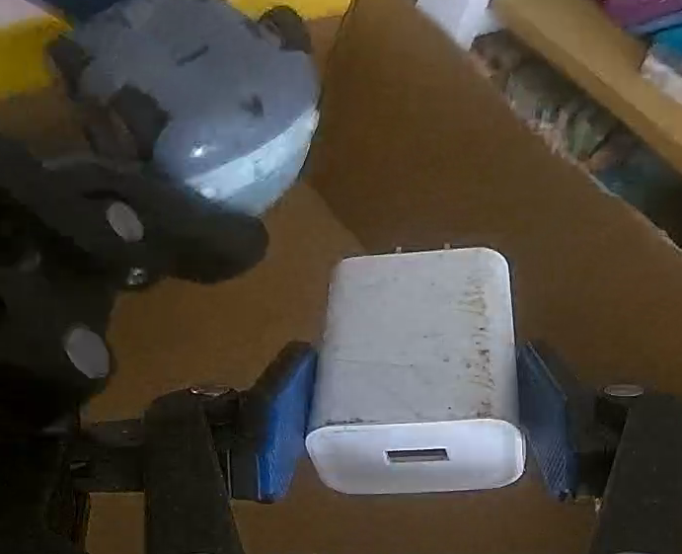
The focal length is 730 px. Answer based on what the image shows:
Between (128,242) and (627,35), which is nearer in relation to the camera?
(128,242)

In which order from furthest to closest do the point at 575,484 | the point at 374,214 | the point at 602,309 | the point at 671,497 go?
the point at 374,214, the point at 602,309, the point at 575,484, the point at 671,497

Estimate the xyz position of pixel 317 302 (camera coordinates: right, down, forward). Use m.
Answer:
(-0.010, 0.011, 0.304)

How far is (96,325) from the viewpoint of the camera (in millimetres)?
97

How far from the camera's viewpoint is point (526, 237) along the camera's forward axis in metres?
0.240

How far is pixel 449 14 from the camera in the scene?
431mm

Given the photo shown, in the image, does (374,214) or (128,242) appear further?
(374,214)

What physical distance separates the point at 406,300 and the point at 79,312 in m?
0.074

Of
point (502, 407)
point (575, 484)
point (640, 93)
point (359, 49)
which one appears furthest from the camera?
point (640, 93)

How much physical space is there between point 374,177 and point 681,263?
0.446 ft

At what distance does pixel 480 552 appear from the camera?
25.1 cm

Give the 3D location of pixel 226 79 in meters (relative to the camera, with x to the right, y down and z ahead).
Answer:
(-0.022, -0.036, 0.134)

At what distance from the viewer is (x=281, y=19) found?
144mm

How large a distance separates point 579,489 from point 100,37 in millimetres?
126

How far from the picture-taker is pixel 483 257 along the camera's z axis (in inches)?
6.09

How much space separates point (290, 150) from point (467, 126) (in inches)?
4.59

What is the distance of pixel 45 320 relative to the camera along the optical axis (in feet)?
0.279

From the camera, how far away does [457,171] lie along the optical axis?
10.07 inches

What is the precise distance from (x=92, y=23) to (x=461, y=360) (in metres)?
0.106

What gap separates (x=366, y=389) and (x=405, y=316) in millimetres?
19

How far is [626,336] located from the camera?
22.0cm

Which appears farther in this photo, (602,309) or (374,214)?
(374,214)

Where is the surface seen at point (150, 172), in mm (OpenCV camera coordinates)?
(-34, -18, 129)
